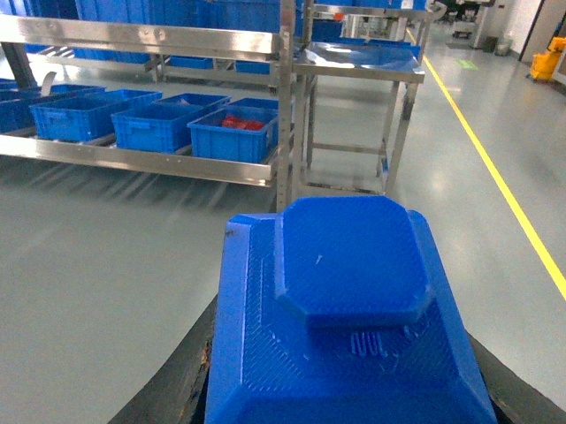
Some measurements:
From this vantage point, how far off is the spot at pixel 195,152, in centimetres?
The z-distance from the camera to the spot at pixel 195,152 is 166.0 centimetres.

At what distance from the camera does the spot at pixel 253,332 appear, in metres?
The z-distance from the camera to the spot at pixel 253,332 is 0.063 metres.

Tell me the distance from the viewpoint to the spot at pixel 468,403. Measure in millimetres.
Seen from the camera, the spot at pixel 468,403 lies at a depth of 62 millimetres.

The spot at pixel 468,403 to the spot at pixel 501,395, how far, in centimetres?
The distance of the spot at pixel 468,403 from the spot at pixel 501,395 is about 0.8 centimetres.

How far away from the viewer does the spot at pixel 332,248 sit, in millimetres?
Seen from the camera, the spot at pixel 332,248 lies at a depth of 65 millimetres.

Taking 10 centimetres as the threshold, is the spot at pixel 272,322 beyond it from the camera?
no

